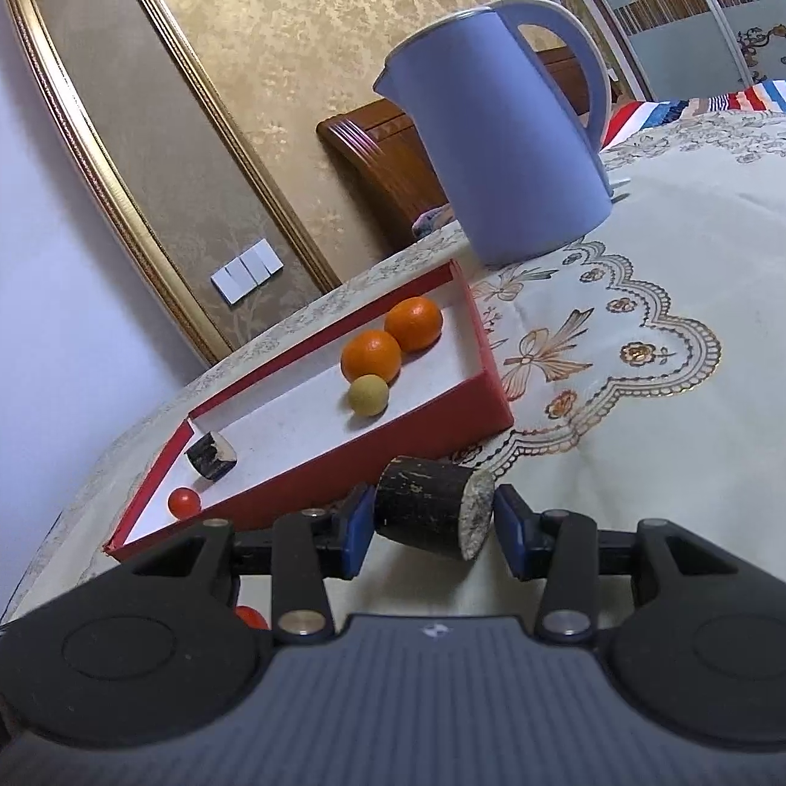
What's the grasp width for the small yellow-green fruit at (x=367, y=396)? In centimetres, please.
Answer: 2.7cm
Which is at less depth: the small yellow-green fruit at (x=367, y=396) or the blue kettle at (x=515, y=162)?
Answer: the small yellow-green fruit
